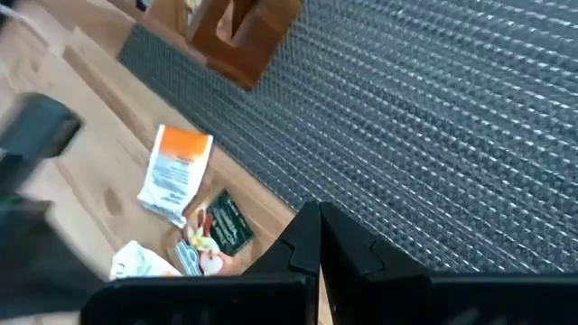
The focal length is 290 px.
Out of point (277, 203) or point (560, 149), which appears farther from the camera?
point (277, 203)

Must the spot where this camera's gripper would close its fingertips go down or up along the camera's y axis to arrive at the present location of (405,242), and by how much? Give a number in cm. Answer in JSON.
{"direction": "down", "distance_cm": 2.4}

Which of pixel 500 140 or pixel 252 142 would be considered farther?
pixel 252 142

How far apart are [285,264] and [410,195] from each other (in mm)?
119

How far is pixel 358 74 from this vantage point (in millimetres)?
185

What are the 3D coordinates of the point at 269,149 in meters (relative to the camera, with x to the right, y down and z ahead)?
(-0.017, -0.010, 0.207)

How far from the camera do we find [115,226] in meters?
0.270

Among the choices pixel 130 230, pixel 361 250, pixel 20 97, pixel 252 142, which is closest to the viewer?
pixel 361 250

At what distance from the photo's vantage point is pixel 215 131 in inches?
9.13

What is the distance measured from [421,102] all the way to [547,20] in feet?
0.223

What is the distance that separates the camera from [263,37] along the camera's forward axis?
202 millimetres

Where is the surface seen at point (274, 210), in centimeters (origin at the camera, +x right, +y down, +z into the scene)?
(-1.3, 3.2, 19.8)

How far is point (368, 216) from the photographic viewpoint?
0.556 feet

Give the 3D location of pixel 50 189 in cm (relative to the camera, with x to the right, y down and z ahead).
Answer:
(-27.9, 2.9, 33.3)

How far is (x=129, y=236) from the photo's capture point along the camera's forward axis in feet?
0.850

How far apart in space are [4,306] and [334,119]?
20.5 cm

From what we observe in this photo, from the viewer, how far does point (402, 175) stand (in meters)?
0.164

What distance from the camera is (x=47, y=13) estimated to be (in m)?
0.405

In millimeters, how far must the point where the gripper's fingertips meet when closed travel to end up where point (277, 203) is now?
91

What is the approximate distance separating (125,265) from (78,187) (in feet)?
0.395

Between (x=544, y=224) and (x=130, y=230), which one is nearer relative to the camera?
(x=544, y=224)

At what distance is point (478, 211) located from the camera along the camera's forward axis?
0.145 meters

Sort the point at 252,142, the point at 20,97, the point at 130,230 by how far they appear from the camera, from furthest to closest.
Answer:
1. the point at 20,97
2. the point at 130,230
3. the point at 252,142

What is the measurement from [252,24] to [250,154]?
87 mm

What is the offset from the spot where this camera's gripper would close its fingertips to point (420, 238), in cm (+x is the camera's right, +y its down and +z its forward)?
(5.7, 2.1, 4.6)

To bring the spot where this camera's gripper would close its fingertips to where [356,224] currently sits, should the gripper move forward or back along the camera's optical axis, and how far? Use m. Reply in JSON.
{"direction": "back", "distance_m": 0.026}

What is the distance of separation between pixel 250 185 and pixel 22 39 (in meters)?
0.474
